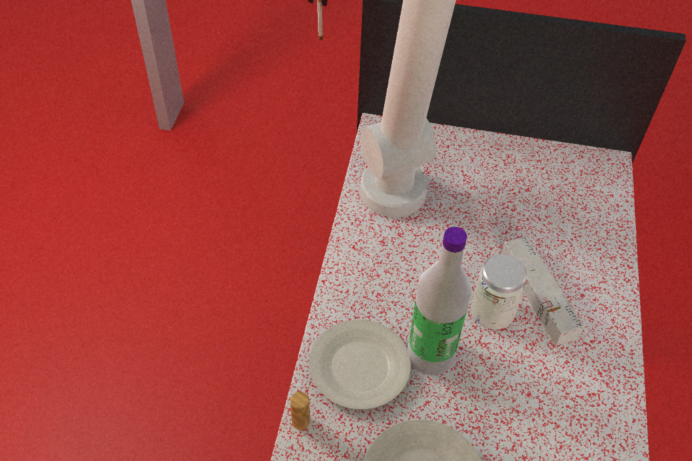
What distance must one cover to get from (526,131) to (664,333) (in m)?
0.957

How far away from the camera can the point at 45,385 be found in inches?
80.45

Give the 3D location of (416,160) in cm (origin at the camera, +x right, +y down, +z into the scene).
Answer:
(12.1, -11.9, 134.0)

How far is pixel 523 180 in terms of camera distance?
1491mm

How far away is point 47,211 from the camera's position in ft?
7.934

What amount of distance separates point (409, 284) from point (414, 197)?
17.1cm

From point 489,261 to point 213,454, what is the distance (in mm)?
1036

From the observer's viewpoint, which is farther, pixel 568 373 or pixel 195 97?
pixel 195 97

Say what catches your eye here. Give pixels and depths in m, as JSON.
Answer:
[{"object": "box", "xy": [545, 294], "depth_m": 1.279}, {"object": "cylinder", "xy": [300, 410], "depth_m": 1.110}]

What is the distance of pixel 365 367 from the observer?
1223 mm

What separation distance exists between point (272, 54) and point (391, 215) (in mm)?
1679

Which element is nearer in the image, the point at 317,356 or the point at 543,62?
the point at 317,356

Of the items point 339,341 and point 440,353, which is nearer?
point 440,353

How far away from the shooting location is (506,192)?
4.824 feet

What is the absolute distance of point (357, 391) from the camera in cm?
119.7

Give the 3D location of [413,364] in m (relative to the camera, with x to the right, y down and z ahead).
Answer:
(0.106, 0.210, 1.225)

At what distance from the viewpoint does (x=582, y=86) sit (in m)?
1.449

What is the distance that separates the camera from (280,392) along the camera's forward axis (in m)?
2.045
